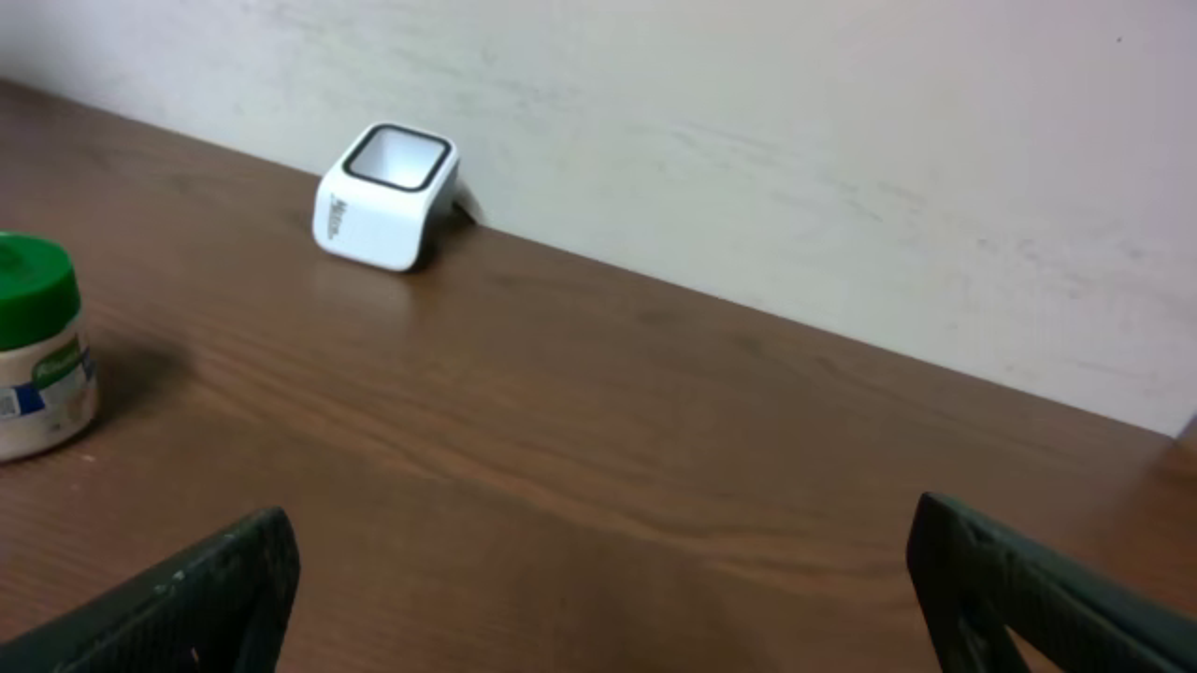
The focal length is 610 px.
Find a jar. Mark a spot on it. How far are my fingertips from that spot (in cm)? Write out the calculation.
Where the fingertips would meet: pixel (591, 556), depth ≈ 9.5 cm
Jar: pixel (47, 371), depth ≈ 25.7 cm
Forward = object depth − fingertip depth = 25.7 − 9.5 = 16.2 cm
Right of the fingertips ≈ -23.3 cm
Down from the fingertips ≈ -1.9 cm
Straight-line distance = √(forward² + right² + down²) = √(16.2² + (-23.3)² + (-1.9)²) = 28.4 cm
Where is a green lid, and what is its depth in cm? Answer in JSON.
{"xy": [40, 290], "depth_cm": 24.5}
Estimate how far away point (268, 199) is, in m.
0.555
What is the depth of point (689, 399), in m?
0.450
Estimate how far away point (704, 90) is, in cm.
53.2
